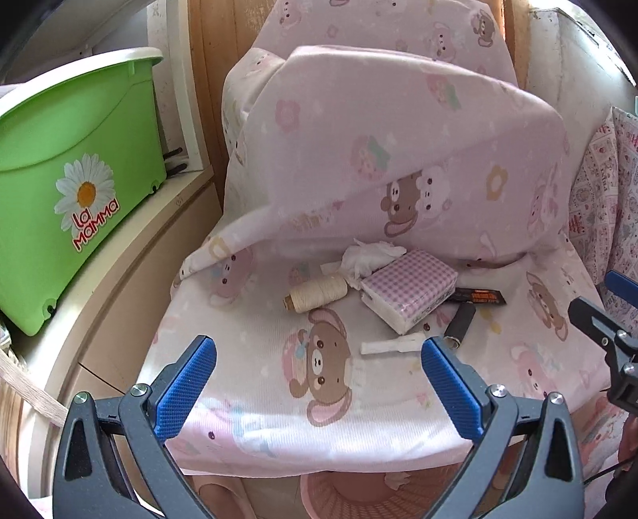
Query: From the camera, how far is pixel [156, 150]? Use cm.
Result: 34.3 centimeters.
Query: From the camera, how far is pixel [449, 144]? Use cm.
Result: 14.2 centimeters.
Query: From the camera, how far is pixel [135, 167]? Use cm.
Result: 30.0 centimeters.
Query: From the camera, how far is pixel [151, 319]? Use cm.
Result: 31.6 centimeters.
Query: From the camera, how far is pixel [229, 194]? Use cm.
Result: 29.1 centimeters.
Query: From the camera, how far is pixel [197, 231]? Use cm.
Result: 43.9 centimeters.
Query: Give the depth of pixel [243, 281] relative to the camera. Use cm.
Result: 23.9 centimeters.
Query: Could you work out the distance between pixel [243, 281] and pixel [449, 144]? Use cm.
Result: 22.1 centimeters.
